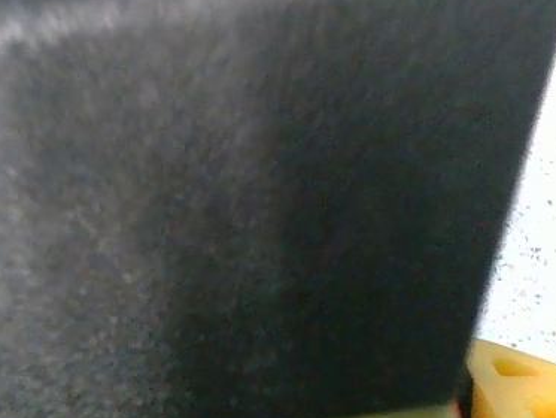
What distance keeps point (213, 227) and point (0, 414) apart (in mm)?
29

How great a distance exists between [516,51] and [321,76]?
1.4cm

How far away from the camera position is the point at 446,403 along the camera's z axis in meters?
0.070

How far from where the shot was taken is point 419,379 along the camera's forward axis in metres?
0.065

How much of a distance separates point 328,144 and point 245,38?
10 millimetres

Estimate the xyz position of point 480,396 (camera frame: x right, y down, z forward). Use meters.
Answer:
(0.025, 0.023, 0.074)

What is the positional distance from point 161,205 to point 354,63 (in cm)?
1.8

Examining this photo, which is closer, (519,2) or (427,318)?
(519,2)

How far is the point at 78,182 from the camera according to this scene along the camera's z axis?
43mm

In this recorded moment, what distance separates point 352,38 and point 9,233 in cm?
3.0

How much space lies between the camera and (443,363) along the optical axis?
0.208ft

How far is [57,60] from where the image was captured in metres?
0.037

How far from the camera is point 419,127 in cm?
4.3

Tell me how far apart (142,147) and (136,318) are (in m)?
0.018

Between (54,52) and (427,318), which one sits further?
(427,318)

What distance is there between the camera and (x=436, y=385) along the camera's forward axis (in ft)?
0.217

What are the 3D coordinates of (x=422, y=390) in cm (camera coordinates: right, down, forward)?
(1.6, 2.0, 6.6)

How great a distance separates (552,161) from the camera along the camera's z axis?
308 millimetres

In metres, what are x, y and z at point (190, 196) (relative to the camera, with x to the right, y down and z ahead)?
(-0.007, -0.001, 0.045)

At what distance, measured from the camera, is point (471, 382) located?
7.8cm
